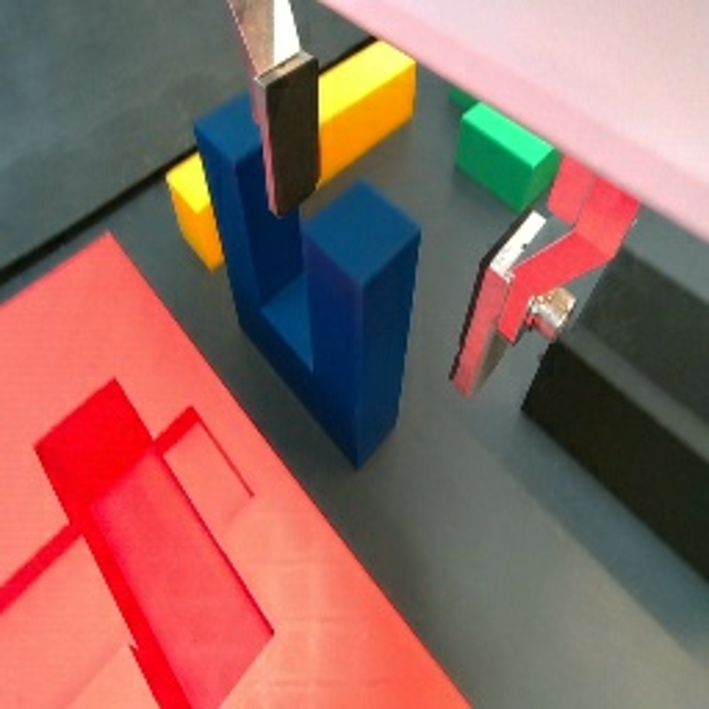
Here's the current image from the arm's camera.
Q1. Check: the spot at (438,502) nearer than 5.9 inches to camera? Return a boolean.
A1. false

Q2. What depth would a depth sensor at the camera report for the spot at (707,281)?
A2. ~10.9 inches

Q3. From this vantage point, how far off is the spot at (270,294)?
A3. ~8.6 inches

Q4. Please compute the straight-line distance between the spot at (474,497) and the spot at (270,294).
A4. ~5.0 inches

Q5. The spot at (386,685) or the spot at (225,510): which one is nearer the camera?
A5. the spot at (386,685)

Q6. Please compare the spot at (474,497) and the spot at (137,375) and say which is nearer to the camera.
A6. the spot at (137,375)

